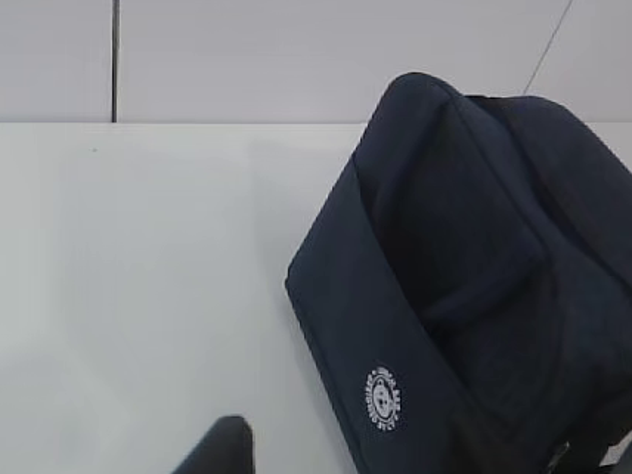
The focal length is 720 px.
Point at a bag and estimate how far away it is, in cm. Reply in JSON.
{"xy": [489, 273], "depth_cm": 33.6}
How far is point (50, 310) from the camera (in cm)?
45.2
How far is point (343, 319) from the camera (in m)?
0.427
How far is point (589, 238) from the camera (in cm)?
33.3
